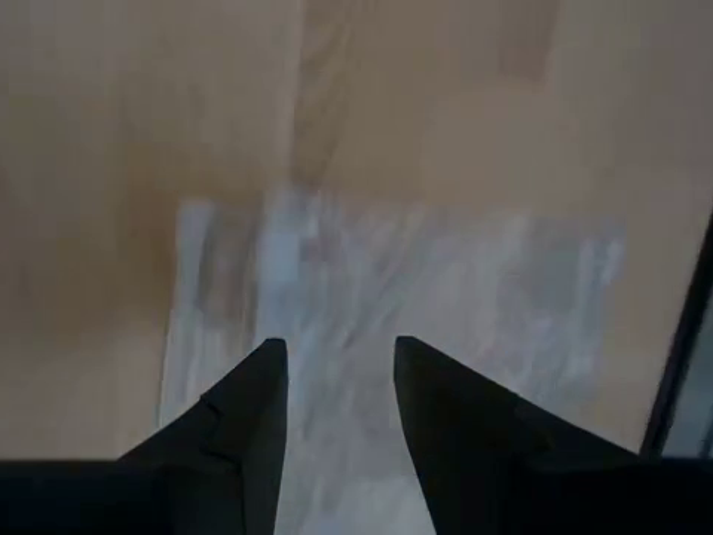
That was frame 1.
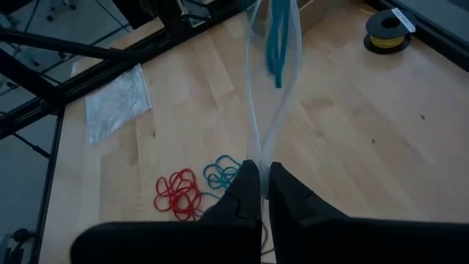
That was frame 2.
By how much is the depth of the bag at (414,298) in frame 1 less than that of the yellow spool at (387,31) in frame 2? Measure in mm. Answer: 211 mm
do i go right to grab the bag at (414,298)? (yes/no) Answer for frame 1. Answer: yes
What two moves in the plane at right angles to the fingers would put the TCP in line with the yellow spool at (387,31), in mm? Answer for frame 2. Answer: right: 222 mm, then up: 75 mm
